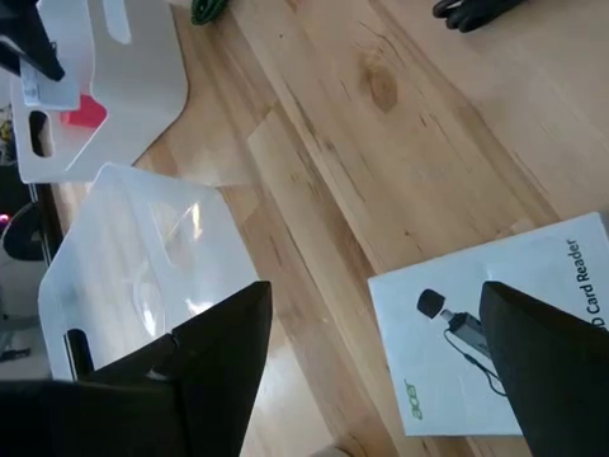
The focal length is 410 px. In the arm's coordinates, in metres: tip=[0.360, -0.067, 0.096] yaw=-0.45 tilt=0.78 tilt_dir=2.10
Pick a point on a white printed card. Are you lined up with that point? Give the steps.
White printed card: at (447, 361)
Spot straight below the gripper: (518, 282)
Offset right in the picture ≈ -0.028 m
Offset up in the picture ≈ -0.038 m
Picture right, in the arm's axes = (cos(yaw), sin(yaw)) = (cos(-0.45), sin(-0.45)) = (0.900, -0.435)
Picture up, in the arm's axes = (-sin(yaw), cos(yaw)) = (0.435, 0.900)
Move = offset right × picture right + offset up × picture up = -0.028 × (0.900, -0.435) + (-0.038) × (0.435, 0.900) = (-0.042, -0.022) m
New position = tip + move = (0.360, -0.067) + (-0.042, -0.022) = (0.318, -0.089) m
Length of the move = √((-0.042)² + (-0.022)²) = 0.047 m
Lined up (within 0.02 m)? 0.047 ≥ 0.02, so no
